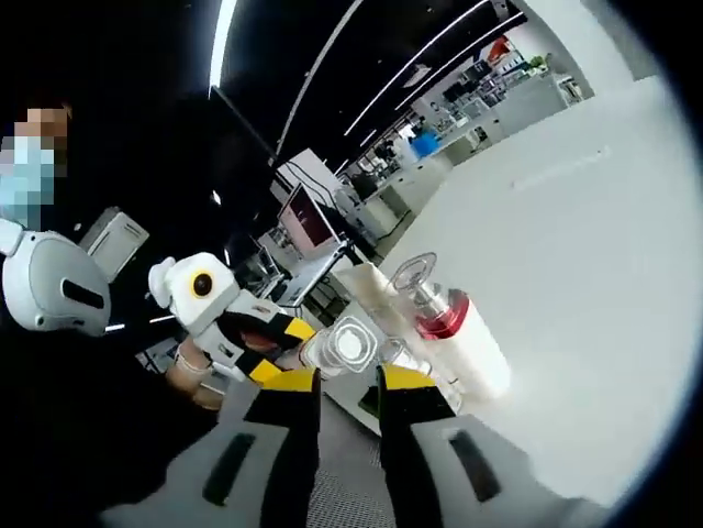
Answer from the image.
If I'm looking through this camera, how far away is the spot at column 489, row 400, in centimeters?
The spot at column 489, row 400 sits about 16.8 centimeters away.
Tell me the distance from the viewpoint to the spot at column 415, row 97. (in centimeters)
426.9 centimeters.
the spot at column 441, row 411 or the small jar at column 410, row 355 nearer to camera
The spot at column 441, row 411, by the look of it.
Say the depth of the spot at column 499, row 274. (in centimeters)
Its depth is about 30.1 centimeters.
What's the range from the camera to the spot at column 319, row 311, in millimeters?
Approximately 2116 millimeters.
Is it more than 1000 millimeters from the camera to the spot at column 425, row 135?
yes
